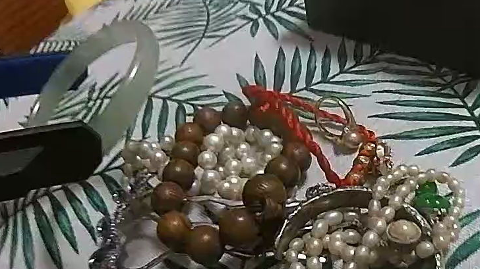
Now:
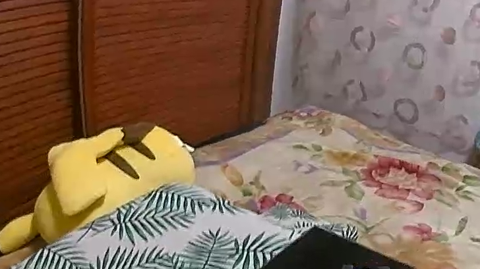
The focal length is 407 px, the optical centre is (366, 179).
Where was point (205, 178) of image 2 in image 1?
out of view
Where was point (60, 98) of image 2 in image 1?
out of view
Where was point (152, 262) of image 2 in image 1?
[175, 5]
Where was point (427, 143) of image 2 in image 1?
out of view
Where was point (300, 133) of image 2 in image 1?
out of view
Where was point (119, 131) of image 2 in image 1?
out of view
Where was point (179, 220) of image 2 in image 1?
out of view
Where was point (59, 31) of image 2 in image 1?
out of view
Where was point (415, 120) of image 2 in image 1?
out of view
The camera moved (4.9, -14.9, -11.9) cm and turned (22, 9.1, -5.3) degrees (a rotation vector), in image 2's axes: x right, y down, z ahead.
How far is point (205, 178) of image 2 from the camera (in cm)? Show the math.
In image 1: out of view, so can't triangulate
Estimated depth ≈ 102.6 cm
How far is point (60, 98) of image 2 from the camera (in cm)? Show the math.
In image 1: out of view, so can't triangulate
Estimated depth ≈ 79.9 cm
